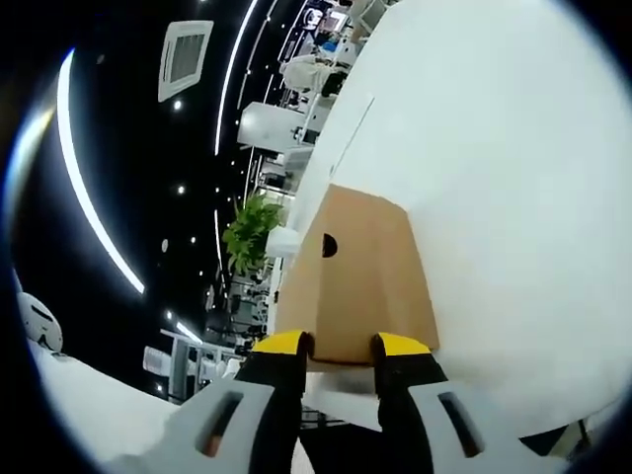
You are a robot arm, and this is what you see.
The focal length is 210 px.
* **farther from lens, the surface at <310, 351> or the surface at <345, 247>:** the surface at <345, 247>
* **depth order the surface at <252, 308> vs the surface at <380, 189> - farther:** the surface at <252, 308>
* **the surface at <251, 372>/the surface at <255, 178> farther from lens:** the surface at <255, 178>
* **the surface at <246, 79> depth value:** 153.1 inches
